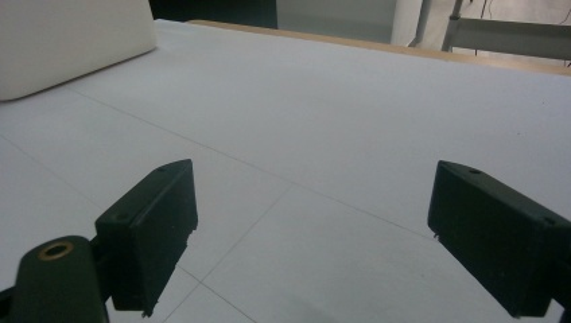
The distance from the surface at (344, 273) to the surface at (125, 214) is 12.5 cm.
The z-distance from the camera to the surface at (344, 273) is 15.8 cm.
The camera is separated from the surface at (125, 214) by 6.5 cm.
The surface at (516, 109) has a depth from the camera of 28.0 cm.
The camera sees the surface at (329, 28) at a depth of 178.6 cm.
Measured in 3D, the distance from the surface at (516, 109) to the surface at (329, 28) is 168.8 cm.
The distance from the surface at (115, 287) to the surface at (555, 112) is 36.4 cm.
